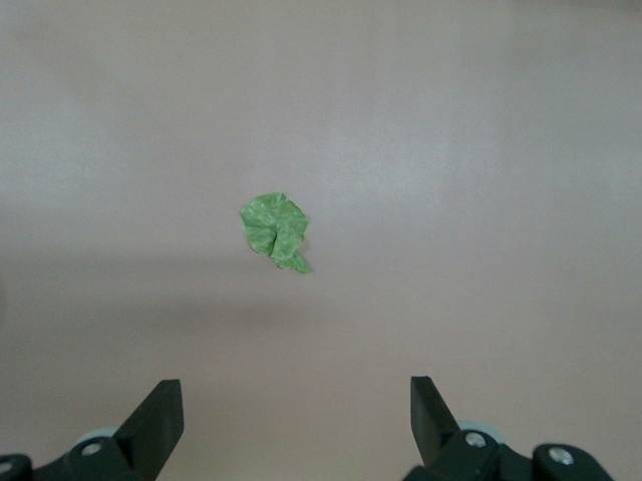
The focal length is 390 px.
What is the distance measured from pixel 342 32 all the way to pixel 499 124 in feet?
0.967

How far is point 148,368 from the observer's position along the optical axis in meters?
0.655

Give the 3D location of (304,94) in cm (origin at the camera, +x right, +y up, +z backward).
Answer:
(-3.0, 23.7, -62.3)

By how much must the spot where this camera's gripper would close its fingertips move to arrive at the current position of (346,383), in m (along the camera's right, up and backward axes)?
(0.051, -0.183, -0.502)

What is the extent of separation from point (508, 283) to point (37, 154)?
0.805 m

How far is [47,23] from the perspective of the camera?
604 millimetres

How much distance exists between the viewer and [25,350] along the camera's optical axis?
648 mm

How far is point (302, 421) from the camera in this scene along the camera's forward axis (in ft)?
2.199

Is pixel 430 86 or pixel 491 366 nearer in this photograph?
pixel 430 86

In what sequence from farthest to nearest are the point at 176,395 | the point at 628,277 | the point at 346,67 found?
1. the point at 628,277
2. the point at 346,67
3. the point at 176,395

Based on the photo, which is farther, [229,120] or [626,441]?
[626,441]

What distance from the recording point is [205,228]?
0.638m

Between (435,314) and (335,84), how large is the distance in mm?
415

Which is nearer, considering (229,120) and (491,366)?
(229,120)

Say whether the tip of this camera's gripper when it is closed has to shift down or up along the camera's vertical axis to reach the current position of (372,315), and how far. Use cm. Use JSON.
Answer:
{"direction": "down", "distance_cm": 6.4}

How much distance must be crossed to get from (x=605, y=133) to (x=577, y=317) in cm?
31.3

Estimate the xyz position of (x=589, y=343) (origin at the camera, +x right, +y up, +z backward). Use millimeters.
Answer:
(464, -176, -670)

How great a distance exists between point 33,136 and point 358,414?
708mm

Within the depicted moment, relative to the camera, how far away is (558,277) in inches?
25.93

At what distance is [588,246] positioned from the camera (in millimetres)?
655

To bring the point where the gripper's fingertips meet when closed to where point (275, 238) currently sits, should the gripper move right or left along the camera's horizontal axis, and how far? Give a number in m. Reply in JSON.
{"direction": "left", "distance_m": 0.068}

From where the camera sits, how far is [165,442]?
13.5 centimetres

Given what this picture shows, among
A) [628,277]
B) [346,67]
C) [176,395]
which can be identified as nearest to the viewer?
[176,395]

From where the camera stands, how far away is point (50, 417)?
0.659 m

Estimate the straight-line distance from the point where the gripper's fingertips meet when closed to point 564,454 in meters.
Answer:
0.099

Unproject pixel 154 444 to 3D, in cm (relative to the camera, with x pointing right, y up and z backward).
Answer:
(-5.5, -6.7, -12.7)

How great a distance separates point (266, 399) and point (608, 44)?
81.6cm
